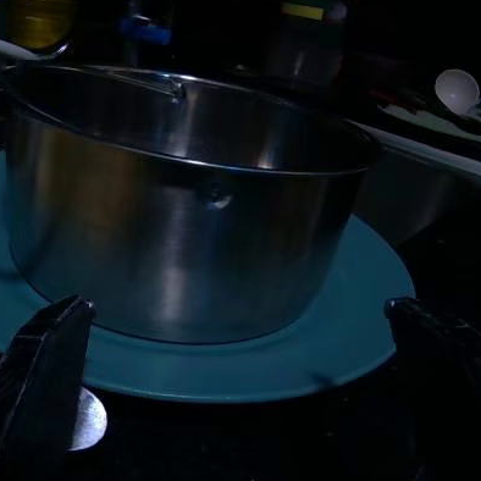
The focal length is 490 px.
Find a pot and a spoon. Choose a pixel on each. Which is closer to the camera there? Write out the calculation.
Pot: at (178, 199), depth ≈ 15.1 cm
Spoon: at (458, 89), depth ≈ 77.7 cm
Compare the depths: 15.1 < 77.7
Closer: pot
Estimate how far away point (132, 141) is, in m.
0.260
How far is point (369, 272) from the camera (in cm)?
23.4
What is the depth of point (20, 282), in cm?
18.4
